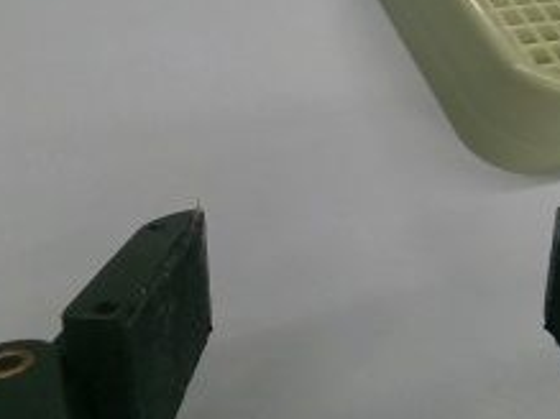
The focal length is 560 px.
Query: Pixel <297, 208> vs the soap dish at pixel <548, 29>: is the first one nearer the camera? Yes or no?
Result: Yes
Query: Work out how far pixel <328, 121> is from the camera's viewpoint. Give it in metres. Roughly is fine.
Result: 0.17 metres
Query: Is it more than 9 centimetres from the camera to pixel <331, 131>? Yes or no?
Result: Yes
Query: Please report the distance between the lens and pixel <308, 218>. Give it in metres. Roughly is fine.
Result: 0.15 metres
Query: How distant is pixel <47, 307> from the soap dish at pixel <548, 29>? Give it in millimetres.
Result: 174 millimetres
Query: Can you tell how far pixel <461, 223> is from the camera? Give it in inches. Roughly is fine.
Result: 6 inches
